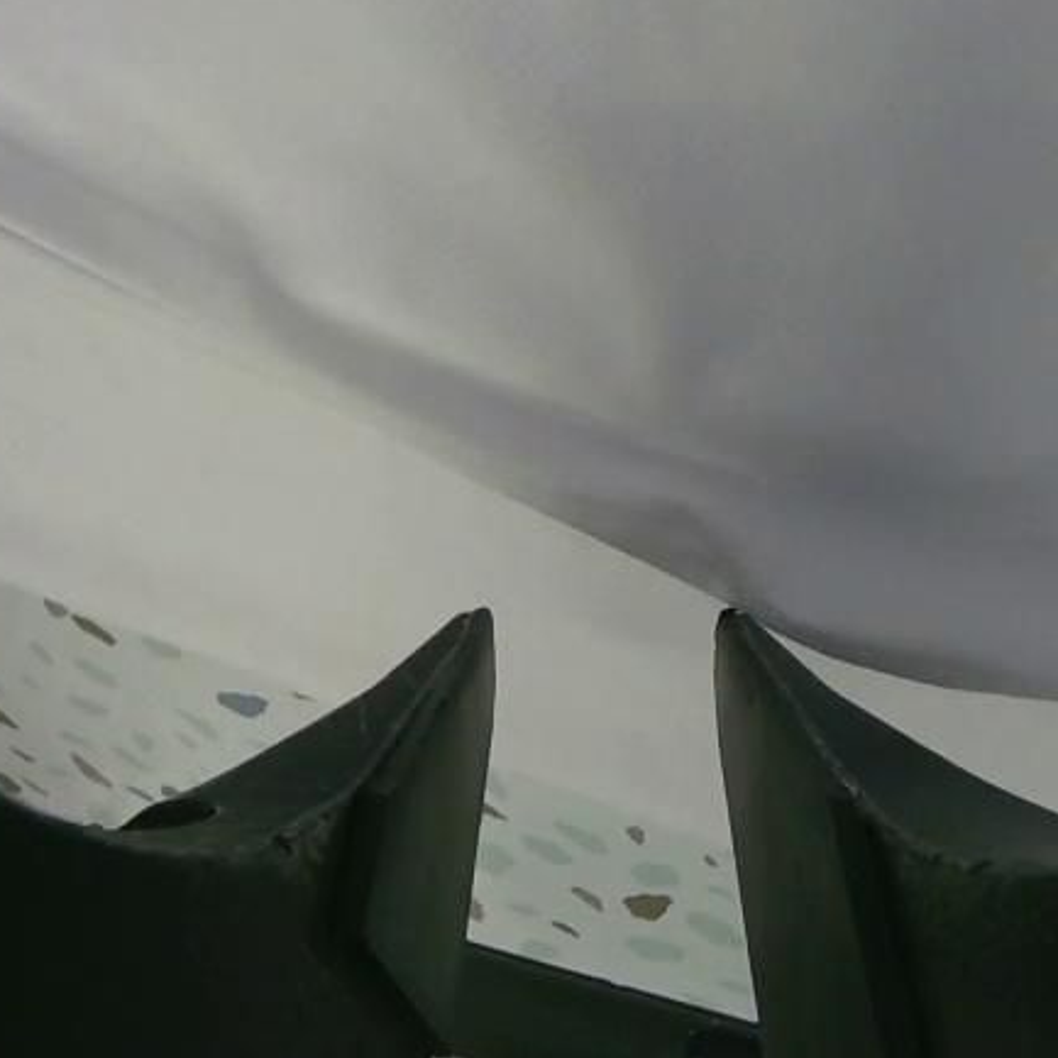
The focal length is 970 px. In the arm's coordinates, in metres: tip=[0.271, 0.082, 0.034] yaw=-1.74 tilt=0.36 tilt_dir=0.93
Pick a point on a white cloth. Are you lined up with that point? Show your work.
White cloth: pixel (893, 272)
Going straight down, the gripper lands at: (652, 515)
Offset right in the picture ~ 0.032 m
Offset up in the picture ~ 0.052 m
Picture right, in the arm's axes = (cos(yaw), sin(yaw)) = (cos(-1.74), sin(-1.74)) = (-0.168, -0.986)
Picture up, in the arm's axes = (-sin(yaw), cos(yaw)) = (0.986, -0.168)
Move = offset right * picture right + offset up * picture up = 0.032 * (-0.168, -0.986) + 0.052 * (0.986, -0.168) = (0.046, -0.040) m
Target = tip + move = (0.271, 0.082) + (0.046, -0.040) = (0.317, 0.042) m
Distance to move = sqrt(0.046**2 + (-0.040)**2) = 0.061 m
Lined up (within 0.02 m)? 0.061 >= 0.02, so no
